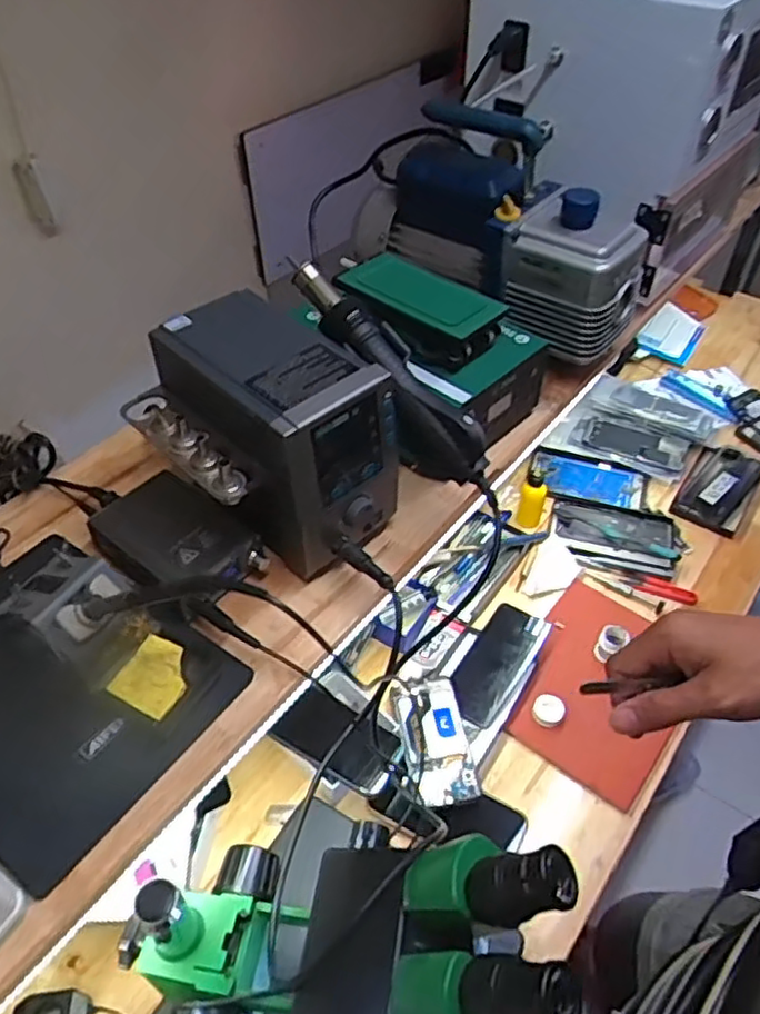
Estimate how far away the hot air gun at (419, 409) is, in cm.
62.7
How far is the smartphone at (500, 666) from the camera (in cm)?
89.6
